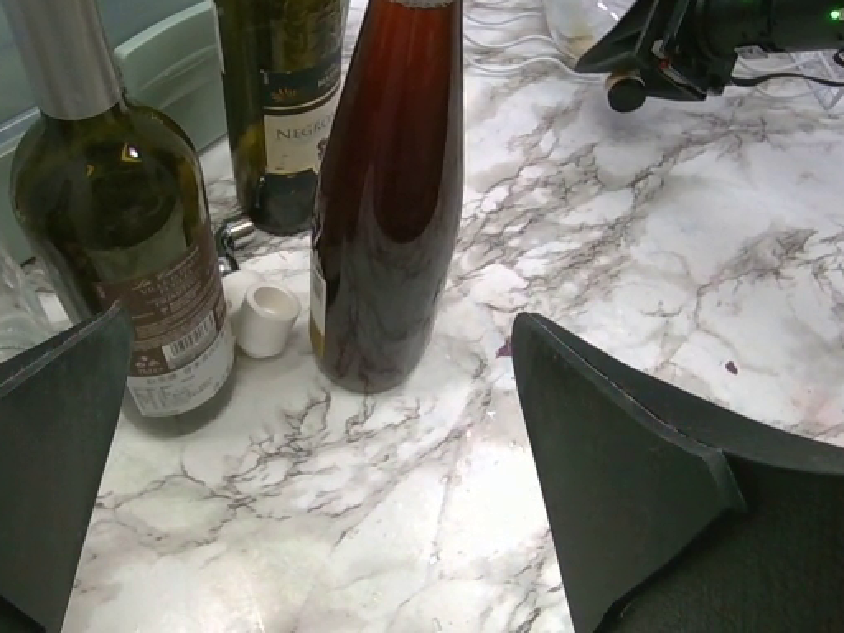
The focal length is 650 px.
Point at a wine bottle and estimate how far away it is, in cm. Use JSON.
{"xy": [107, 192], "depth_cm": 23.6}
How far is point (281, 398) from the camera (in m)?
0.398
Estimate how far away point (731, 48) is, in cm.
45.5
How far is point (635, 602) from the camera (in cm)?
8.9
